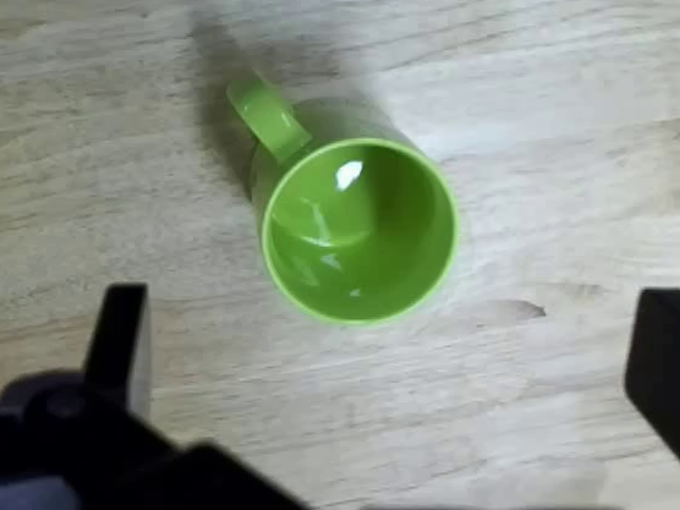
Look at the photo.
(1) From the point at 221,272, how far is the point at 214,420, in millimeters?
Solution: Approximately 92 mm
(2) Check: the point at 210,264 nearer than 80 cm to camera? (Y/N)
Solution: Y
